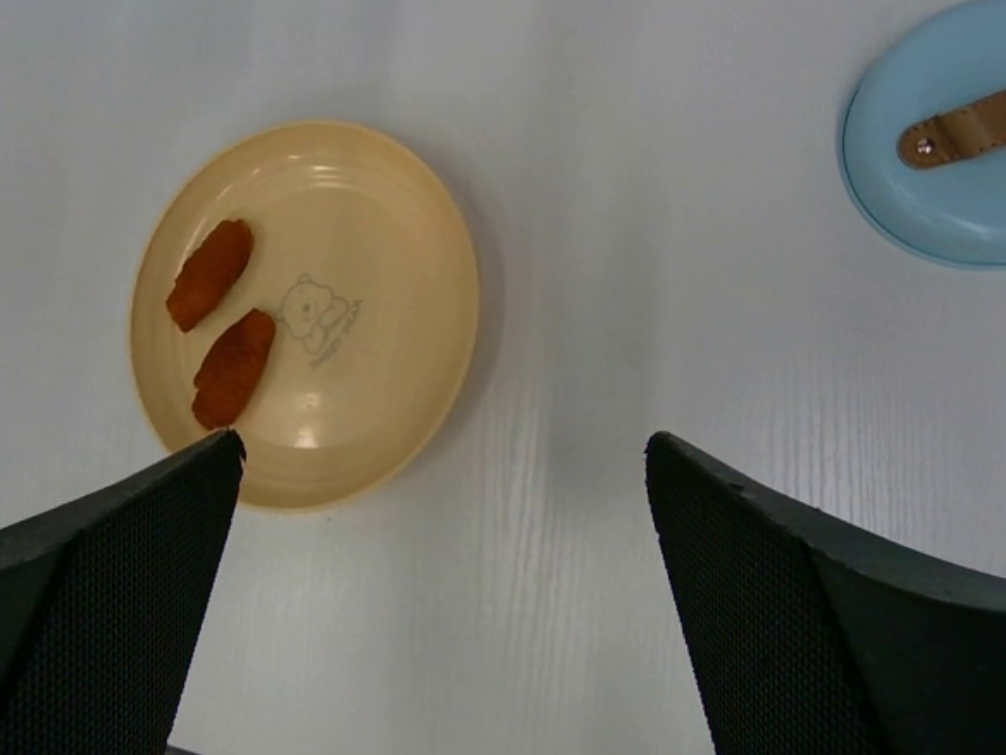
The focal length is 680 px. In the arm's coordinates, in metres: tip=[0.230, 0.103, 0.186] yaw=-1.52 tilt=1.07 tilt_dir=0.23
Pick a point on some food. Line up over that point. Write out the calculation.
Food: pixel (216, 264)
Going straight down, the gripper lands at: (559, 449)
Gap right in the picture ~ -0.178 m
Gap up in the picture ~ 0.098 m
Picture right, in the arm's axes = (cos(yaw), sin(yaw)) = (cos(-1.52), sin(-1.52)) = (0.051, -0.999)
Picture up, in the arm's axes = (-sin(yaw), cos(yaw)) = (0.999, 0.051)
Move = gap right * picture right + gap up * picture up = -0.178 * (0.051, -0.999) + 0.098 * (0.999, 0.051) = (0.089, 0.183) m
New position = tip + move = (0.230, 0.103) + (0.089, 0.183) = (0.319, 0.286) m
Distance to move = sqrt(0.089**2 + 0.183**2) = 0.203 m
Lined up before the move (within 0.02 m)? 0.203 >= 0.02, so no
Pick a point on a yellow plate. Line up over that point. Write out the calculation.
Yellow plate: pixel (360, 268)
Going straight down, the gripper lands at: (559, 449)
Gap right in the picture ~ -0.099 m
Gap up in the picture ~ 0.093 m
Picture right, in the arm's axes = (cos(yaw), sin(yaw)) = (cos(-1.52), sin(-1.52)) = (0.051, -0.999)
Picture up, in the arm's axes = (-sin(yaw), cos(yaw)) = (0.999, 0.051)
Move = gap right * picture right + gap up * picture up = -0.099 * (0.051, -0.999) + 0.093 * (0.999, 0.051) = (0.088, 0.104) m
New position = tip + move = (0.230, 0.103) + (0.088, 0.104) = (0.318, 0.207) m
Distance to move = sqrt(0.088**2 + 0.104**2) = 0.136 m
Lined up before the move (within 0.02 m)? 0.136 >= 0.02, so no
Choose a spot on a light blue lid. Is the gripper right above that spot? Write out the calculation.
Light blue lid: pixel (943, 212)
Going straight down, the gripper lands at: (559, 449)
Gap right in the picture ~ 0.156 m
Gap up in the picture ~ 0.091 m
Picture right, in the arm's axes = (cos(yaw), sin(yaw)) = (cos(-1.52), sin(-1.52)) = (0.051, -0.999)
Picture up, in the arm's axes = (-sin(yaw), cos(yaw)) = (0.999, 0.051)
Move = gap right * picture right + gap up * picture up = 0.156 * (0.051, -0.999) + 0.091 * (0.999, 0.051) = (0.099, -0.151) m
New position = tip + move = (0.230, 0.103) + (0.099, -0.151) = (0.329, -0.048) m
Distance to move = sqrt(0.099**2 + (-0.151)**2) = 0.181 m
Lined up (within 0.02 m)? 0.181 >= 0.02, so no
